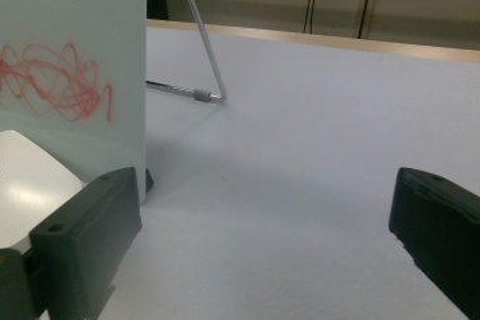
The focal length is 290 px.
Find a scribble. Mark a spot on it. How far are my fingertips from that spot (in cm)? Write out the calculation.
Where the fingertips would meet: at (260, 178), depth ≈ 11.2 cm
Scribble: at (46, 77), depth ≈ 20.7 cm
Forward = object depth - fingertip depth = 20.7 - 11.2 = 9.5 cm
Right of the fingertips ≈ -14.5 cm
Down from the fingertips ≈ -6.6 cm
Total distance = √(forward² + right² + down²) = √(9.5² + (-14.5)² + (-6.6)²) = 18.5 cm
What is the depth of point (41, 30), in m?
0.20
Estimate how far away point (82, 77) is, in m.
0.19
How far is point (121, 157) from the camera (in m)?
0.19
